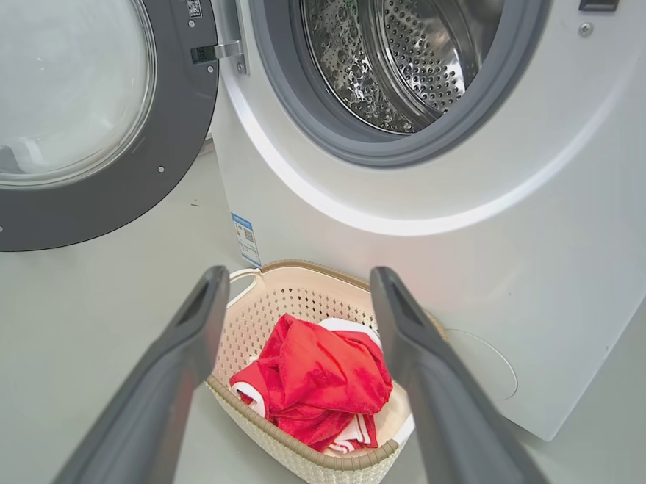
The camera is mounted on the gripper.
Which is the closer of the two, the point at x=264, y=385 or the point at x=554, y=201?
The point at x=554, y=201
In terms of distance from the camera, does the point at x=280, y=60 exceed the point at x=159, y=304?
Nope
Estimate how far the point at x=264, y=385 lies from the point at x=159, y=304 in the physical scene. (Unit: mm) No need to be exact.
401 mm
